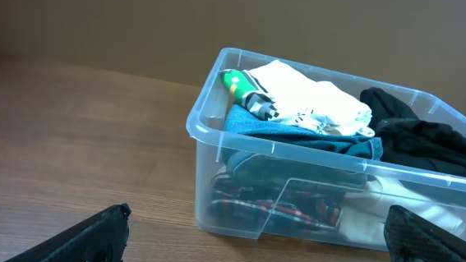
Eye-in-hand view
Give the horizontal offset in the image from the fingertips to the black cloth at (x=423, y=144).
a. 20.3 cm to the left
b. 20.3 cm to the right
b
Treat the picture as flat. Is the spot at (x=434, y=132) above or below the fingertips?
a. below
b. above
b
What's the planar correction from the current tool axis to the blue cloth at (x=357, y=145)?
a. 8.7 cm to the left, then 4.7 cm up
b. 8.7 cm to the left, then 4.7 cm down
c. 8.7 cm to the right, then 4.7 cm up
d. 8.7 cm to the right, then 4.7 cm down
d
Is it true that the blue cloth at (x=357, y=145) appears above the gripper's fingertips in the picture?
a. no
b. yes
b
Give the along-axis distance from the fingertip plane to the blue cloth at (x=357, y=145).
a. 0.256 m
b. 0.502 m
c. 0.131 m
c
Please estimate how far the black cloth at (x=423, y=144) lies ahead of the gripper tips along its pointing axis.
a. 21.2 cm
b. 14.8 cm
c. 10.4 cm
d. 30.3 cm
a
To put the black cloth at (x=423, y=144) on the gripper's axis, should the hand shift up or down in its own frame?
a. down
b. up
a
